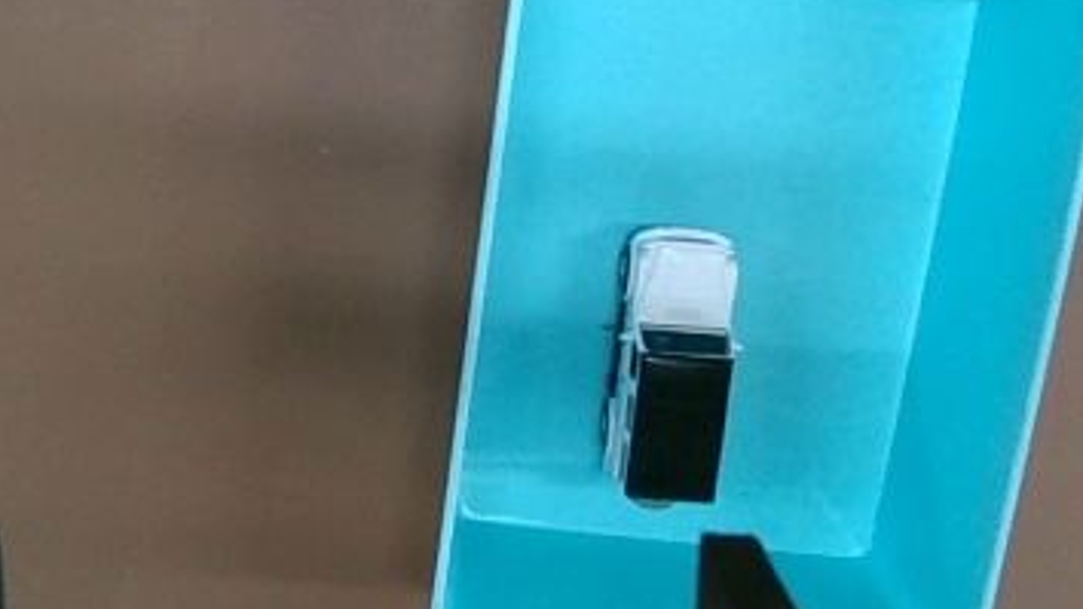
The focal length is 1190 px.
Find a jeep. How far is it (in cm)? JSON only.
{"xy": [677, 362], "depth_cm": 53.0}
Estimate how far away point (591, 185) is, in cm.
57.2
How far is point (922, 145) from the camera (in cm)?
57.0
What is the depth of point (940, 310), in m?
0.564
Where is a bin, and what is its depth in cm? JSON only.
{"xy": [1014, 316], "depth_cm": 50.4}
